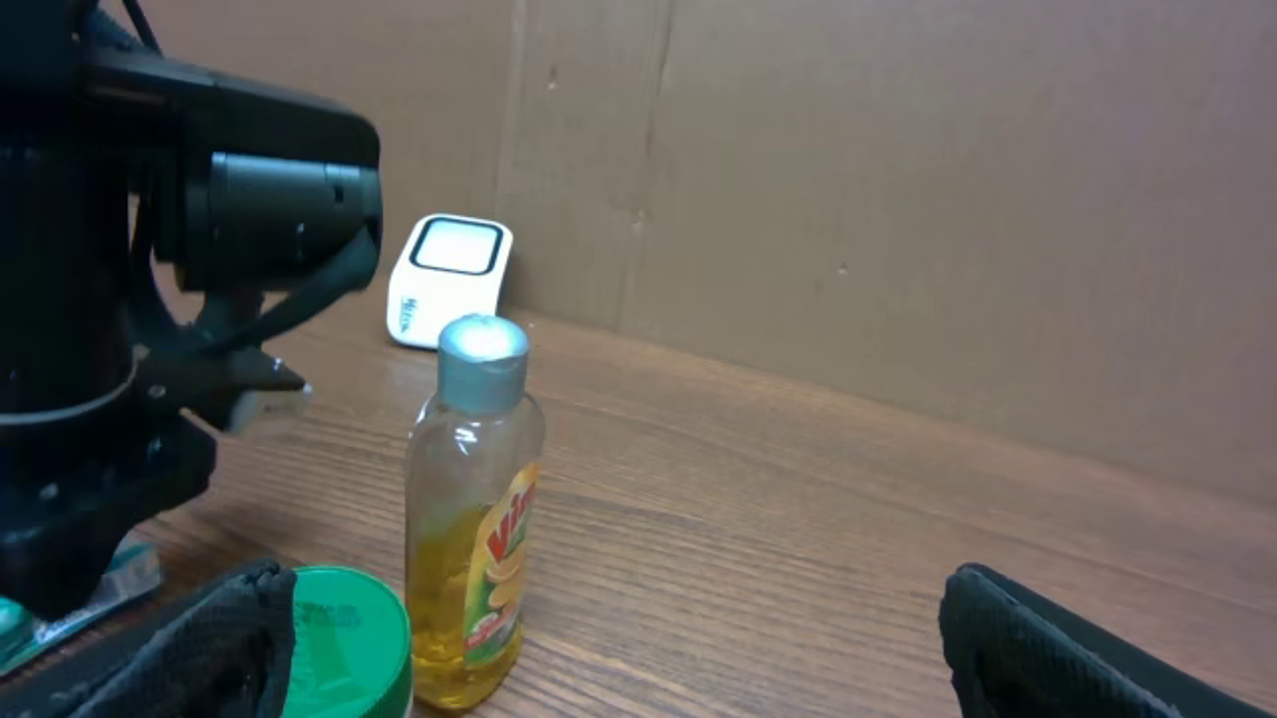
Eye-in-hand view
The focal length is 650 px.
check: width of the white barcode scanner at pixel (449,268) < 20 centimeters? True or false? true
